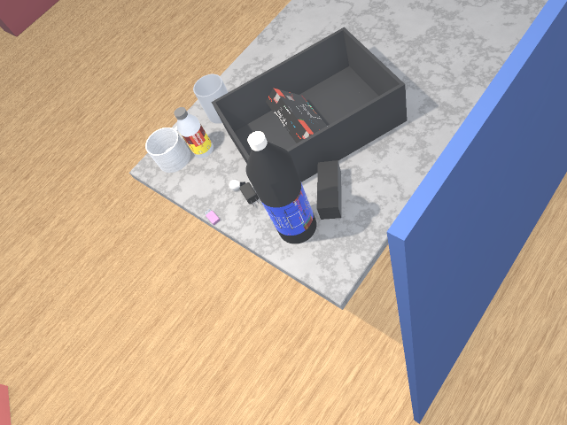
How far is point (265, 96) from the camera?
121.3 cm

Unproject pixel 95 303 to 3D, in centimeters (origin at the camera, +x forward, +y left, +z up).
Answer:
(216.0, 85.9, -41.4)

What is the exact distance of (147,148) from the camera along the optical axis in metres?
1.21

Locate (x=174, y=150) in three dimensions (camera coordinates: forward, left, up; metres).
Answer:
(1.183, 0.273, 0.156)

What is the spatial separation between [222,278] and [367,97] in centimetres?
114.2

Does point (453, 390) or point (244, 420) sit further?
point (244, 420)

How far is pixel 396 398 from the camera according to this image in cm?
164.3

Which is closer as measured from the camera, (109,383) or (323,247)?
(323,247)

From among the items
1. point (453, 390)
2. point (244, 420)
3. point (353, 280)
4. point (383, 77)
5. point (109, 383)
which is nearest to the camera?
point (353, 280)

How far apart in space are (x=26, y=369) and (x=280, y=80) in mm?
1751

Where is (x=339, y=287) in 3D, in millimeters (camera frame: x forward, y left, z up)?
(960, -114, -152)

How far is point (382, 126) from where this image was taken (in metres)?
1.10

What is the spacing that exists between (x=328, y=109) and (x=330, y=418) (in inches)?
42.82

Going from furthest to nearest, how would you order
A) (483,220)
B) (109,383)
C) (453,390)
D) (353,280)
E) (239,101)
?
(109,383) → (453,390) → (239,101) → (353,280) → (483,220)

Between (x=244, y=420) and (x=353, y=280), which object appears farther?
(x=244, y=420)

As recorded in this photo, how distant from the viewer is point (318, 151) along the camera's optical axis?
1.06m

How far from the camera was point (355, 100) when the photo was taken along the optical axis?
1202 mm

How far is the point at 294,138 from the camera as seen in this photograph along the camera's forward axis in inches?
42.95

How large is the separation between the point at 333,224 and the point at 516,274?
1.06 metres

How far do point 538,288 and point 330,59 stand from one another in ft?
3.77

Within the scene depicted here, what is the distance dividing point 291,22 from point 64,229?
1672 millimetres

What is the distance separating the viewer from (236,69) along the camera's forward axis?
138.3 cm

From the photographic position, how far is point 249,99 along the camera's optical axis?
1.20 metres
